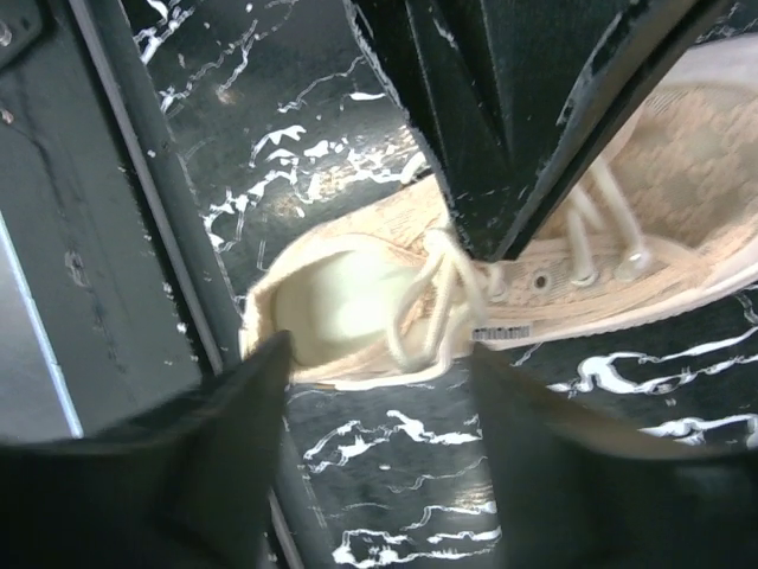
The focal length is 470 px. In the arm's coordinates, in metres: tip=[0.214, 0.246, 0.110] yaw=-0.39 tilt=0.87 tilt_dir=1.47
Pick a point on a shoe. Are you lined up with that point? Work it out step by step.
Shoe: pixel (377, 293)
Where the gripper would land if it went straight down: (391, 342)
Offset right in the image ~ -0.020 m
Offset up in the image ~ 0.015 m
Image right, in the arm's axes = (cos(yaw), sin(yaw)) = (cos(-0.39), sin(-0.39)) = (0.925, -0.380)
Image up, in the arm's axes = (-sin(yaw), cos(yaw)) = (0.380, 0.925)
Move = offset right * image right + offset up * image up = -0.020 * (0.925, -0.380) + 0.015 * (0.380, 0.925) = (-0.013, 0.021) m
New position = tip + move = (0.214, 0.246) + (-0.013, 0.021) = (0.201, 0.267) m
Distance to move = sqrt((-0.013)**2 + 0.021**2) = 0.025 m
Lined up (within 0.02 m)? 0.025 >= 0.02, so no
